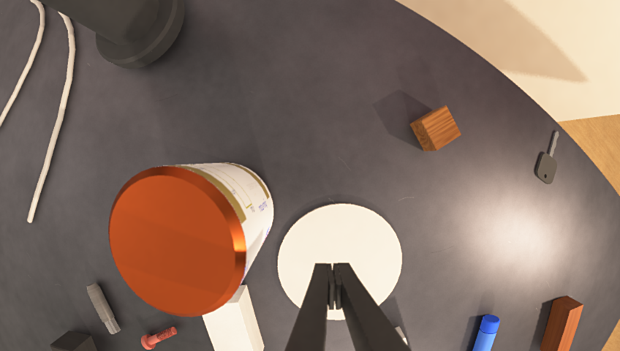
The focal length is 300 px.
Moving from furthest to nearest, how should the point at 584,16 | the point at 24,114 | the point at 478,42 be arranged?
the point at 478,42 > the point at 584,16 > the point at 24,114

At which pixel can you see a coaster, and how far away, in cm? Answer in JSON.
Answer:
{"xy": [341, 243], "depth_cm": 22.6}

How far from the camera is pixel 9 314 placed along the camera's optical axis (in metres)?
0.237

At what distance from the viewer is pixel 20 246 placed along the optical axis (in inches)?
9.08

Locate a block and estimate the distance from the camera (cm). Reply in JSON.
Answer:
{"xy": [235, 325], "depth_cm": 20.0}

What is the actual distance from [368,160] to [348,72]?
7.1cm

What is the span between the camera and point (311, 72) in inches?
8.78

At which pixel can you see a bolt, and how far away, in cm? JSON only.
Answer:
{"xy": [152, 339], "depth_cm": 22.4}

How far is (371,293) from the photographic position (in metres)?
0.229

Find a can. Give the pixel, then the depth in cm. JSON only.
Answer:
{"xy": [188, 234], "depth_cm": 11.8}

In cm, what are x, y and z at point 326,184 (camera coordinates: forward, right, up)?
(22.8, 1.3, -0.7)

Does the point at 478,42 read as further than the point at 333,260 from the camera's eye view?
Yes

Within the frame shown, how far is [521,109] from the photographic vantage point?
225mm

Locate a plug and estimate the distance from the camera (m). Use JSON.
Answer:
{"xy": [102, 308], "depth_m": 0.221}

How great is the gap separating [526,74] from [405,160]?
2.009ft

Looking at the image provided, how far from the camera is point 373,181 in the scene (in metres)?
0.228

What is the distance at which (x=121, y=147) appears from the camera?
0.739ft

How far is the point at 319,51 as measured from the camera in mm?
222

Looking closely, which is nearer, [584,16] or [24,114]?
[24,114]

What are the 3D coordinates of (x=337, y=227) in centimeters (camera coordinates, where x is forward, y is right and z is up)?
(22.6, 2.1, -4.1)

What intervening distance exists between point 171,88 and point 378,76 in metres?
0.172

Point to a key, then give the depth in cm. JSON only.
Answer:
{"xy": [547, 164], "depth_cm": 22.4}

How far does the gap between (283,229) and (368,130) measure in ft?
0.336
